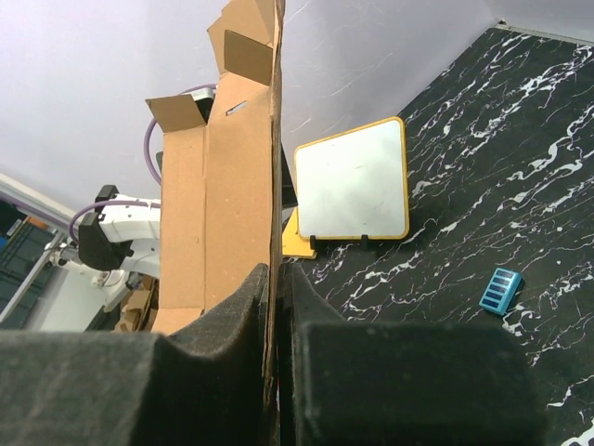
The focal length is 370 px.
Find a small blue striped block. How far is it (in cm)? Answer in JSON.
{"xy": [504, 283], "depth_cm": 47.1}
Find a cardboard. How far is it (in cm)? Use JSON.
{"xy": [221, 163], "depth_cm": 32.1}
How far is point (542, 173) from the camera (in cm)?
53.1
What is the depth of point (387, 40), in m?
0.812
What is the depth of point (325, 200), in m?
0.762
